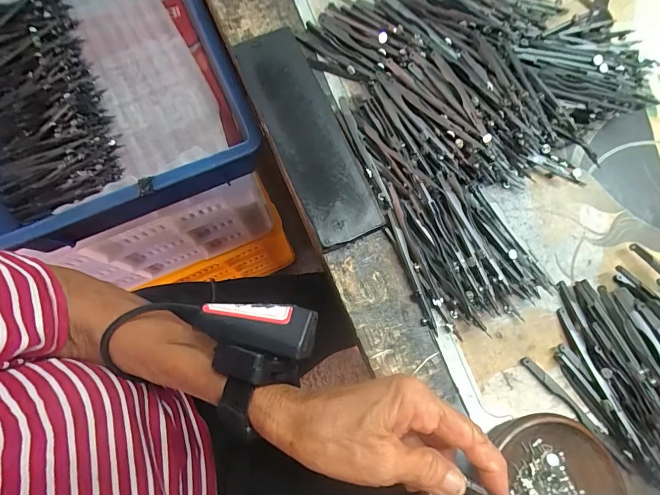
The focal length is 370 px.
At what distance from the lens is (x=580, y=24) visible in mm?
365

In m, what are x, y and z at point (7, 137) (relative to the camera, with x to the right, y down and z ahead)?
(-0.354, -0.121, 0.416)

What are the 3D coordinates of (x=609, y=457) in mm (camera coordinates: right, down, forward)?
(202, 152, 268)

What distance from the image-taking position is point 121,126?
1.482 ft

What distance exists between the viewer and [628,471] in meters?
0.278

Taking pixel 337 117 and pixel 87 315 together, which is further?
pixel 337 117

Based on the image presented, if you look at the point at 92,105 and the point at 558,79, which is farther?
the point at 92,105

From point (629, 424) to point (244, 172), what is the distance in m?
0.414

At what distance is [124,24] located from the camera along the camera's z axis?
0.480m

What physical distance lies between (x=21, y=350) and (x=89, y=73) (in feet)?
1.200

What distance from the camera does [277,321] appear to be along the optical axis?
222mm

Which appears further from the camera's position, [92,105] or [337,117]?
[92,105]

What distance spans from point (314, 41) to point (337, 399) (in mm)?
314

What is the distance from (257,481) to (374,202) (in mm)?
285

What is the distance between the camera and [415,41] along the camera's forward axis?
0.333m

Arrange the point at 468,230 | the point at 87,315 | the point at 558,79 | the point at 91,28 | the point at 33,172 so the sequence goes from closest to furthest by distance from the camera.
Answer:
the point at 87,315
the point at 468,230
the point at 558,79
the point at 33,172
the point at 91,28

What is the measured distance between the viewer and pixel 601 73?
0.329m

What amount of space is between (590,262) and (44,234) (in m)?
0.497

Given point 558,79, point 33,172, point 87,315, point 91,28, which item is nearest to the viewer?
point 87,315

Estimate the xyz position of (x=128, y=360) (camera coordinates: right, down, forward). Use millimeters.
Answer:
(-135, 76, 254)

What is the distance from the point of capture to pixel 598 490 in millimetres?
266

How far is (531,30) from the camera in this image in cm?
36.3

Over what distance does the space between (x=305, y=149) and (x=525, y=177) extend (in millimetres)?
195
